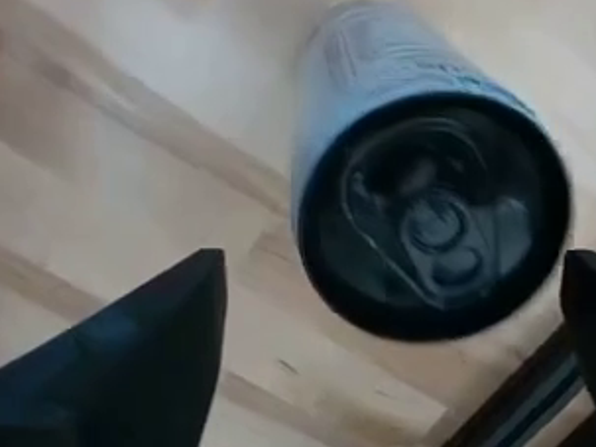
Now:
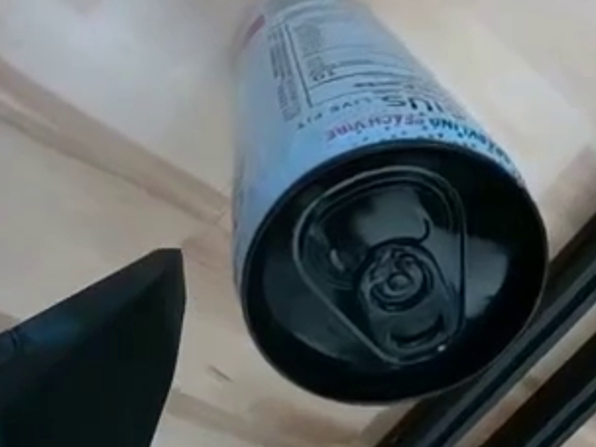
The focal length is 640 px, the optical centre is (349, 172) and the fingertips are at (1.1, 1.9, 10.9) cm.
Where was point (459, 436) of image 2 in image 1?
[522, 443]
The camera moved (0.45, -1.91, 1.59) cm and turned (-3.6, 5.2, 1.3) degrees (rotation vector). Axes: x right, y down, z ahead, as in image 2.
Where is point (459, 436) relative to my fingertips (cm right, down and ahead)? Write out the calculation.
In image 1: (522, 443)
Lens distortion: small
Corrected for the turn = (522, 443) rotated by (3.6, -5.2, -1.3) degrees = (463, 389)
Disparity in y = 389 - 436 = -47 px
Pixels from centre = 389 - 172 = 217 px
Depth = (focal length * move down - pixels from centre * move ahead) / disparity = (640 * (-1.91) - 217 * 1.59) / (-47) = (-1222.4 - 345.03) / (-47) = -1567.43 / (-47) = 33.3 cm
Right of the camera = (x - centre x) * depth / focal length = (459 - 349) * 33.3 / 640 = 5.7 cm
Down from the camera = (y - centre y) * depth / focal length = (436 - 172) * 33.3 / 640 = 13.7 cm
Offset = (right, down, depth) - fingertips = (5.7, 13.7, 33.3) - (1.1, 1.9, 10.9) = (4.6, 11.8, 22.4) cm
Between the fingers? no
